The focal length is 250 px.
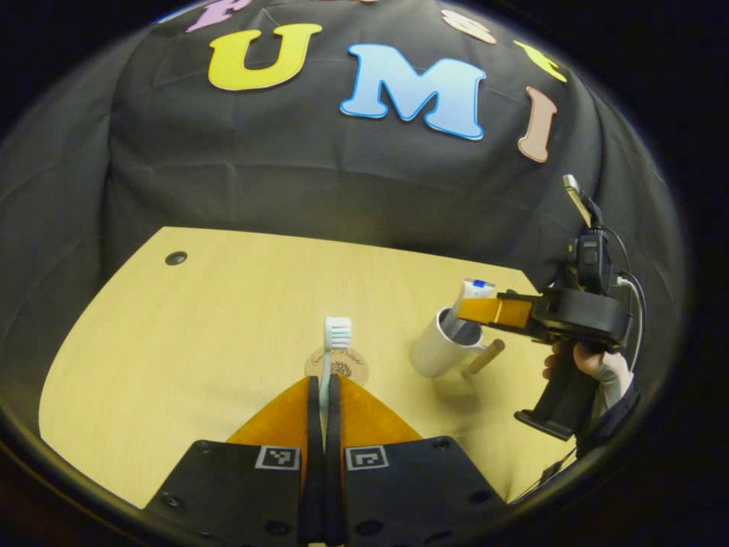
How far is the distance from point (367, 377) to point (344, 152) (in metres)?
0.66

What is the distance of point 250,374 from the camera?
0.32m

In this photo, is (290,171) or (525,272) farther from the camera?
(525,272)

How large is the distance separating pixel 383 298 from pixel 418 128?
1.869ft

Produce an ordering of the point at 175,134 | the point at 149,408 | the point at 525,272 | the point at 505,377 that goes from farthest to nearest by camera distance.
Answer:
the point at 525,272
the point at 175,134
the point at 505,377
the point at 149,408

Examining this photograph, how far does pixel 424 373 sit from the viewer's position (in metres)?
0.38

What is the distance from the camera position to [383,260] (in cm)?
66.3

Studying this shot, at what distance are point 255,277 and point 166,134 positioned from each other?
2.316 ft

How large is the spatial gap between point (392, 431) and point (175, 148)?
96.6 centimetres

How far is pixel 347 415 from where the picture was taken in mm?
92

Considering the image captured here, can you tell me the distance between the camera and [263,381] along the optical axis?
0.32 metres

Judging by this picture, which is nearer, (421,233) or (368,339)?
(368,339)

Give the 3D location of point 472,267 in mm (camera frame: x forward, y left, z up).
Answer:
(730, -350, 22)

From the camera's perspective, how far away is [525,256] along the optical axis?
2.775ft

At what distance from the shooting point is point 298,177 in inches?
26.33

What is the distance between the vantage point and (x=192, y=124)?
50.0 cm

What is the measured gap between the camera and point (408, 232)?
78.4 centimetres

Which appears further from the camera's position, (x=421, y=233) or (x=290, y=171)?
(x=421, y=233)

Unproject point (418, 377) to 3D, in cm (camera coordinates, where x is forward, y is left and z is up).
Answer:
(37.3, -9.7, -19.8)

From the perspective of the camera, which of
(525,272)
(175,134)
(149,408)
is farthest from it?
(525,272)

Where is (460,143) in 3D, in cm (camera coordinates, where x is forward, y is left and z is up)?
(61.0, -31.5, 44.8)

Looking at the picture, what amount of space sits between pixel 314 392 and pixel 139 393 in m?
0.37

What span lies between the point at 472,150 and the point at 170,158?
1.01 metres
